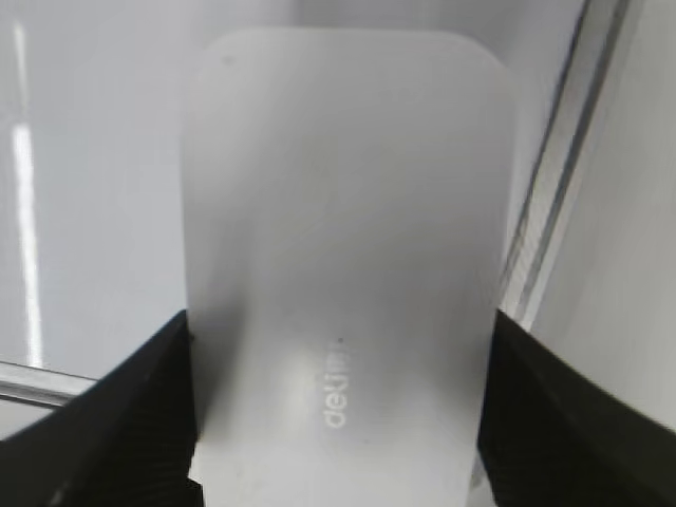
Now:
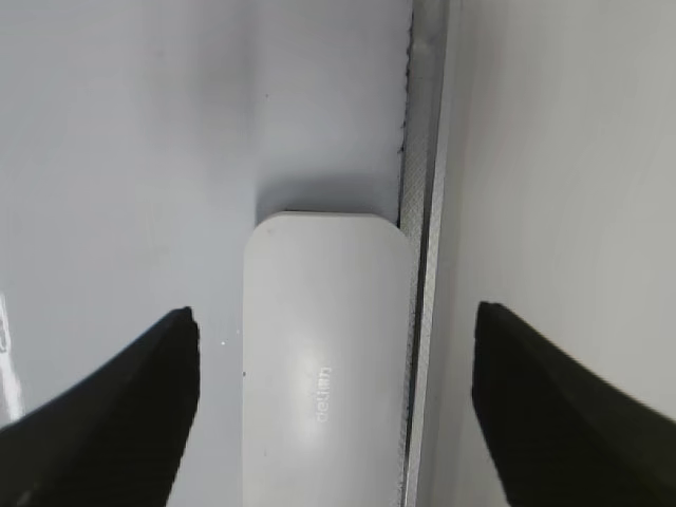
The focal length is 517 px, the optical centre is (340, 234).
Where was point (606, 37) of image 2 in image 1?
out of view
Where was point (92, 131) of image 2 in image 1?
out of view
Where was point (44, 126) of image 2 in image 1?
out of view
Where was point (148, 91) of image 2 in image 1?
out of view
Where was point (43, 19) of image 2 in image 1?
out of view
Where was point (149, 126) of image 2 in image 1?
out of view
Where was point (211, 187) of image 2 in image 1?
out of view
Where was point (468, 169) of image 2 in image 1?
out of view
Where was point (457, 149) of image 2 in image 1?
out of view
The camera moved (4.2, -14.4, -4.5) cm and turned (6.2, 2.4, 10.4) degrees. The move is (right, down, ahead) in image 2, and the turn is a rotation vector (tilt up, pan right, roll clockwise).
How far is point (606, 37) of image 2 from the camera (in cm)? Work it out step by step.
Match in image 1: out of view, so can't triangulate
Estimated depth ~ 20.4 cm
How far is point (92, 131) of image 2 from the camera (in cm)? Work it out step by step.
Match in image 1: out of view, so can't triangulate
Estimated depth ~ 20.0 cm
